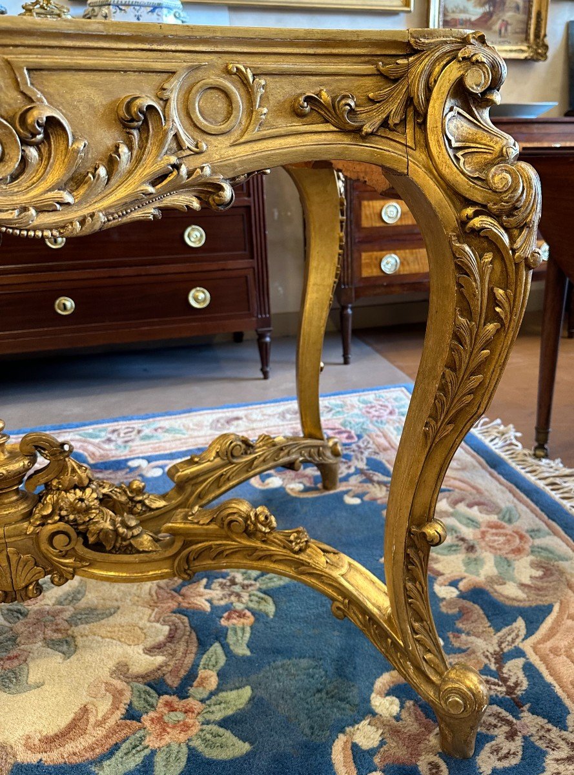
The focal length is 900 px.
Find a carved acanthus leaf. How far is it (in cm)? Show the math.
Location: (465, 340)
Opposite edges: (446, 434), (485, 253)
Apparent span = sqrt((485 - 446)**2 + (434 - 253)**2) = 185 px
Actual span ~ 19.0 cm
Depth = focal length * actual span / apparent span = 900 * 19.0 / 185 = 92.4 cm
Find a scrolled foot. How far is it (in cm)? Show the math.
Location: (460, 710)
Opposite edges: (457, 758), (464, 664)
Apparent span = sqrt((464 - 457)**2 + (758 - 664)**2) = 94 px
Actual span ~ 10.6 cm
Depth = focal length * actual span / apparent span = 900 * 10.6 / 94 = 101.5 cm
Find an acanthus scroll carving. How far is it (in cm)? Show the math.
Location: (457, 135)
Opposite edges: (380, 62), (541, 258)
Apparent span = sqrt((541 - 380)**2 + (258 - 62)**2) = 254 px
Actual span ~ 24.5 cm
Depth = focal length * actual span / apparent span = 900 * 24.5 / 254 = 86.8 cm
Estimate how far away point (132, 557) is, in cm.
112.4
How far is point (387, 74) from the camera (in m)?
0.877
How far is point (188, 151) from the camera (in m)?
0.835
